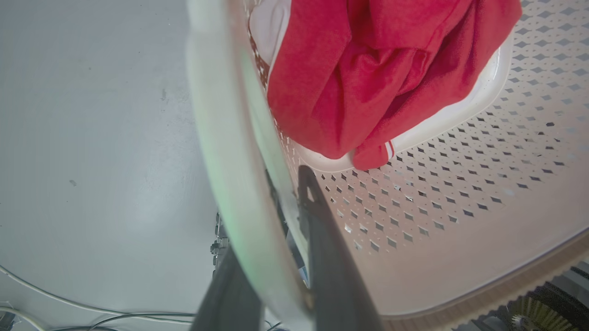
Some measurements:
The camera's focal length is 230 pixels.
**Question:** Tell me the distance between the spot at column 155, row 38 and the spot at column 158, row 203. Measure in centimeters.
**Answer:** 31.8 cm

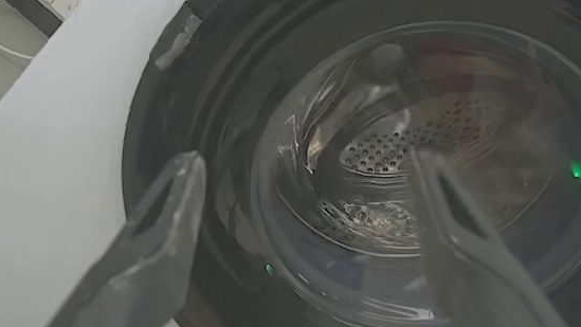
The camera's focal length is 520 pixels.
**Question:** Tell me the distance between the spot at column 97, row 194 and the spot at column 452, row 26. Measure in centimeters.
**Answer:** 33.4 cm

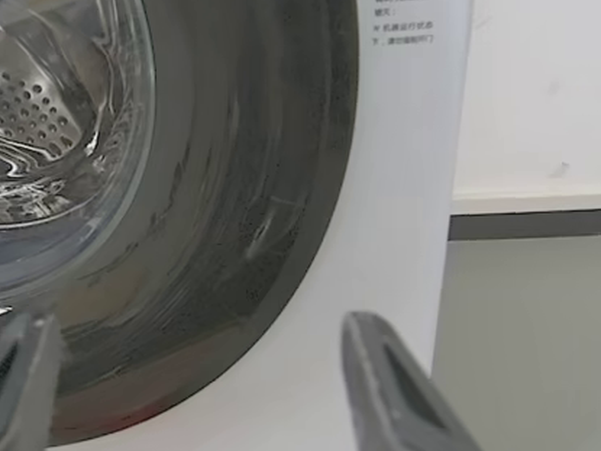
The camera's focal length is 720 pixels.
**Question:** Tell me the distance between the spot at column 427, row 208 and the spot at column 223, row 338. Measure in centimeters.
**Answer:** 13.7 cm

